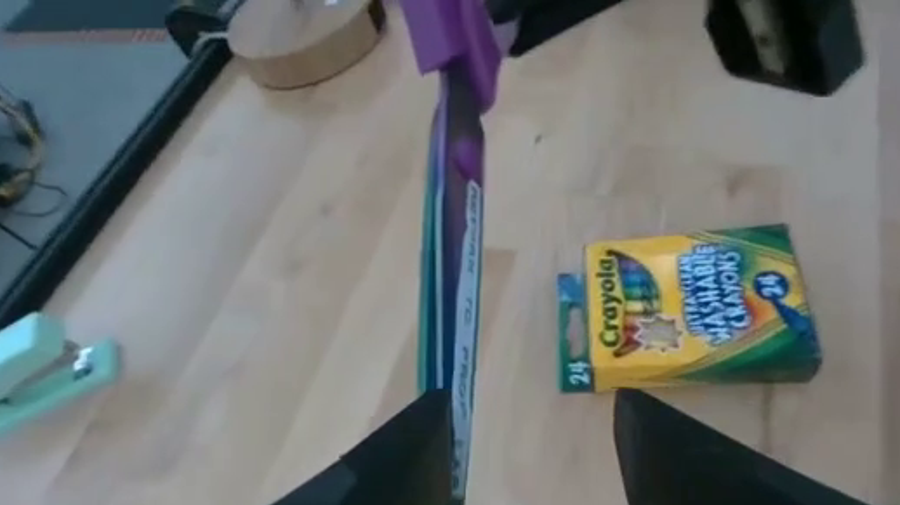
Operator: To reach the crayon box at (685, 313), which way would the purple-handled scissors need to slide across the image, right or left?
Robot: Right.
Operator: If the robot picked up the purple-handled scissors and carried it over to the crayon box at (685, 313), would it move up or down in the image?
Robot: Down.
Operator: Can you tell me whether moving the gripper 30cm forward would bring its fingertips beyond the crayon box at (685, 313)? (yes/no)
Robot: Yes.
Operator: Would a robot that picked up the crayon box at (685, 313) and carried it to the purple-handled scissors need to move it farther from the camera or closer to the camera?
Robot: Closer.
